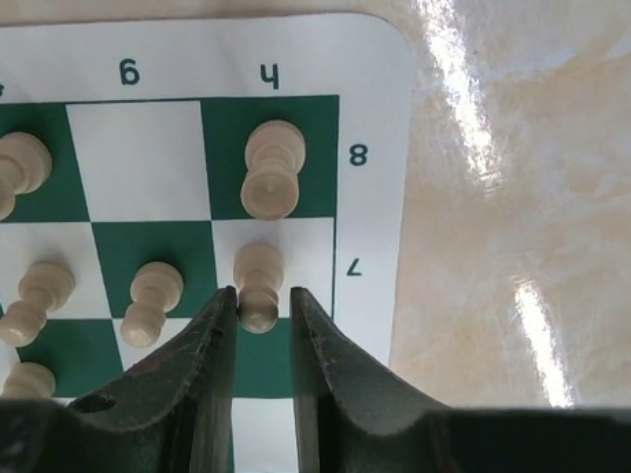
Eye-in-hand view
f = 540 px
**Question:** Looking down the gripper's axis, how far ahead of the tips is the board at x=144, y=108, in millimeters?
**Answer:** About 38 millimeters.

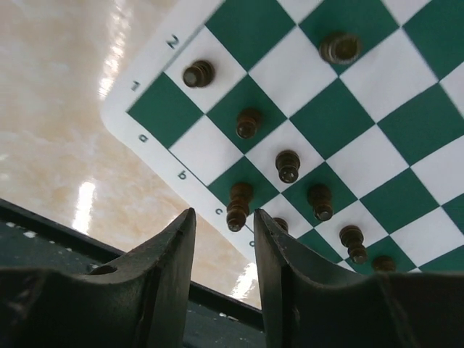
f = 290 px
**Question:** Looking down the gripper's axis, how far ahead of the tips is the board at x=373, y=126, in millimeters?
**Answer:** About 53 millimeters.

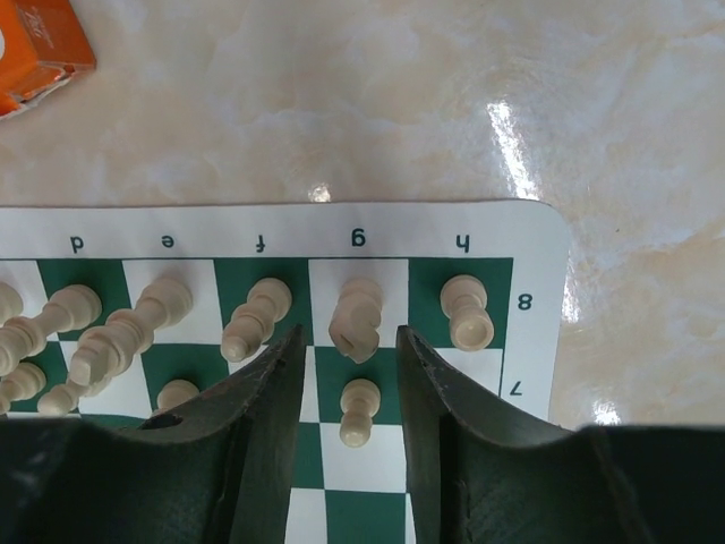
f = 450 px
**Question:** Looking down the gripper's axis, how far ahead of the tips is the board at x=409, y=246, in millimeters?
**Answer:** About 31 millimeters.

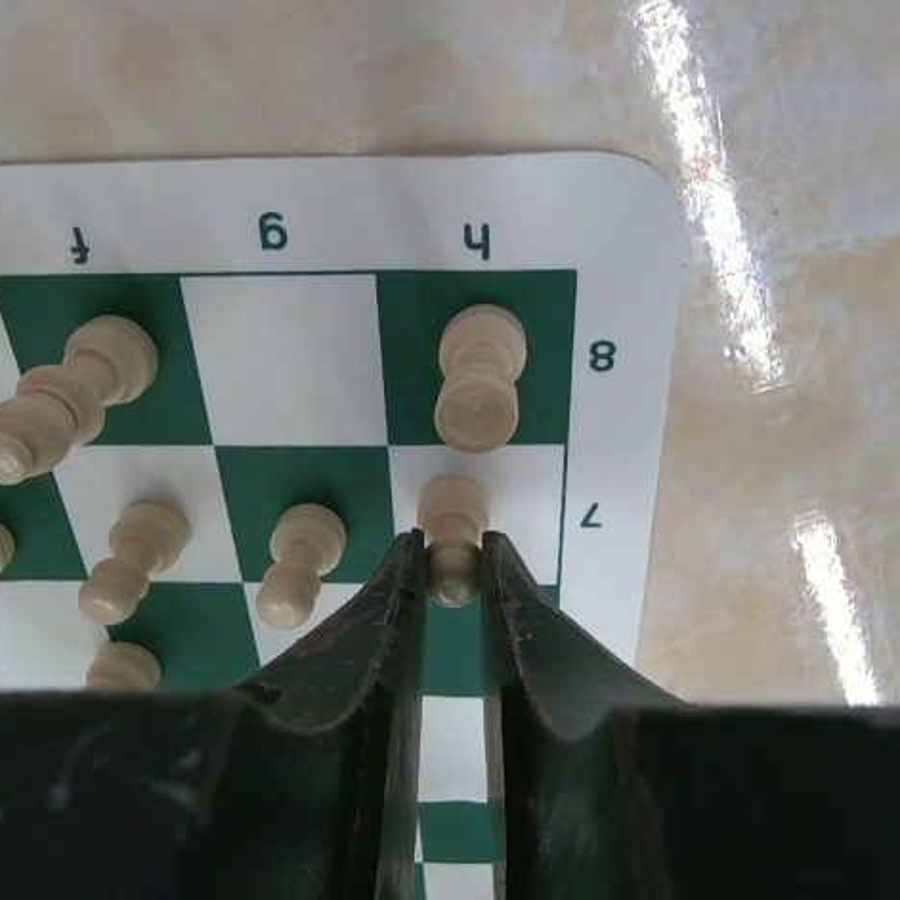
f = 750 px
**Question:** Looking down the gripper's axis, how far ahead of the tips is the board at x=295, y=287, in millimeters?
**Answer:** About 33 millimeters.

